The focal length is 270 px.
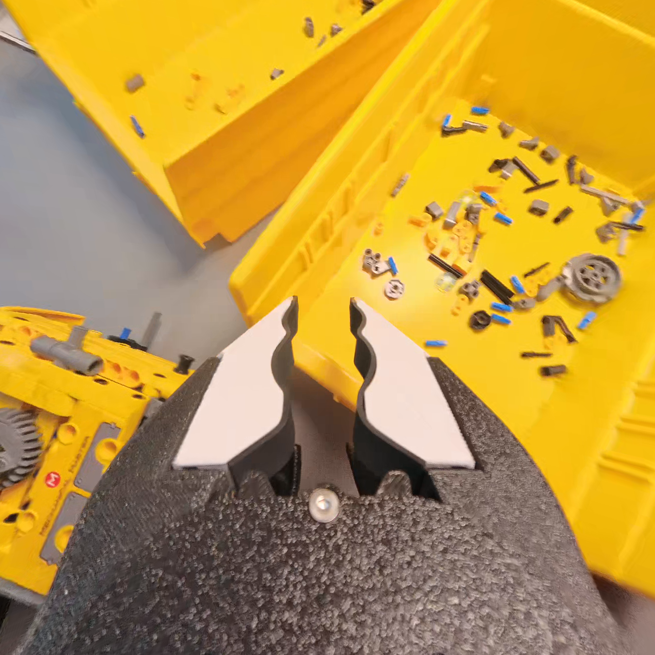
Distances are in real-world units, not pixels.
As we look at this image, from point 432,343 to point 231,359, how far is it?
0.16m

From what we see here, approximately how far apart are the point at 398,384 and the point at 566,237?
9.46 inches

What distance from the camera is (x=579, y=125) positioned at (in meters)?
0.22

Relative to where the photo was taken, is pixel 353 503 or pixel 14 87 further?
pixel 14 87

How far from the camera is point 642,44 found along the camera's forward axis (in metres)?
0.17

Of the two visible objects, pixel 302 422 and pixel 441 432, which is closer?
pixel 441 432

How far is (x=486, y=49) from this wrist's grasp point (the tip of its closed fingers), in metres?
0.25

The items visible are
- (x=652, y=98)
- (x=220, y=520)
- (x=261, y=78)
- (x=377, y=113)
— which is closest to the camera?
(x=220, y=520)

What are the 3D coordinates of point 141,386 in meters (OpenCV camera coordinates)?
(-0.076, 0.024, 0.113)

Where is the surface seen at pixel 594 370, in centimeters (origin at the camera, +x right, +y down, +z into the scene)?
(17.7, 2.8, 18.2)

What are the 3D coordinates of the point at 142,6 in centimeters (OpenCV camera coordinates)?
(-15.2, -26.5, 22.7)

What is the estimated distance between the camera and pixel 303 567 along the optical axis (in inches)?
1.73

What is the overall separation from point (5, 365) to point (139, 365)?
0.140 feet

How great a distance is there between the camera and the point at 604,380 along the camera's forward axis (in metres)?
0.17

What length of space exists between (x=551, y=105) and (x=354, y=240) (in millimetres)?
195

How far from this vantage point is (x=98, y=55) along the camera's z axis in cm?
22.6

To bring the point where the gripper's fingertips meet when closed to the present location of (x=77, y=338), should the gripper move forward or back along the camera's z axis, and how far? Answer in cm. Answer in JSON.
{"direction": "back", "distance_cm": 4.6}

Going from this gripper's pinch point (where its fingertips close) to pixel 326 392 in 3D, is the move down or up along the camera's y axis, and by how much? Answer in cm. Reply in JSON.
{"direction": "down", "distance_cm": 6.4}

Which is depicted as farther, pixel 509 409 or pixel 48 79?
pixel 48 79

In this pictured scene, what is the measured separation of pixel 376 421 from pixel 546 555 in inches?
1.50

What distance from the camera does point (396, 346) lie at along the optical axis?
10.0cm

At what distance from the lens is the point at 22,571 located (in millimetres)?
96

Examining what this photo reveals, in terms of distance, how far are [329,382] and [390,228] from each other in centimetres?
14.4

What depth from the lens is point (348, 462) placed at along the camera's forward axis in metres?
0.20

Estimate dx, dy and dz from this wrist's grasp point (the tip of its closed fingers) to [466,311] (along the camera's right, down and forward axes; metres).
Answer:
(0.108, 0.002, 0.061)

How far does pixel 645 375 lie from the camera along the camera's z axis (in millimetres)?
156

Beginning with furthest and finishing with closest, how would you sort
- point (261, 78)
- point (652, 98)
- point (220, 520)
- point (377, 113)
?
point (261, 78)
point (652, 98)
point (377, 113)
point (220, 520)
